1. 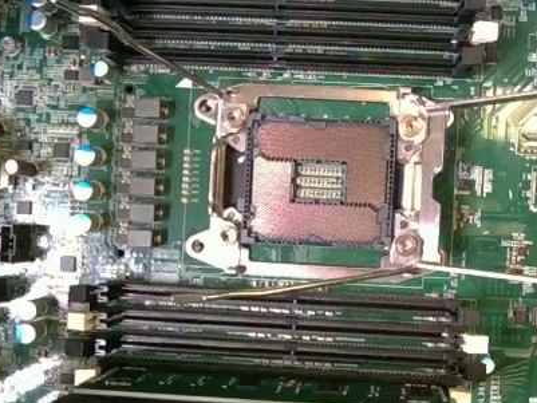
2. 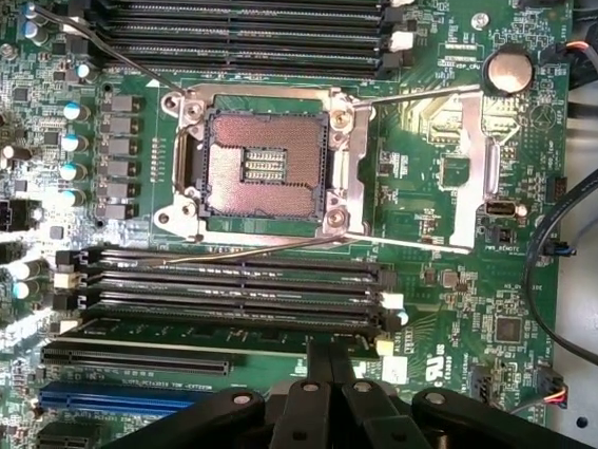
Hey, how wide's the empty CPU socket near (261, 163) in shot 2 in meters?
Best guess: 0.058 m.

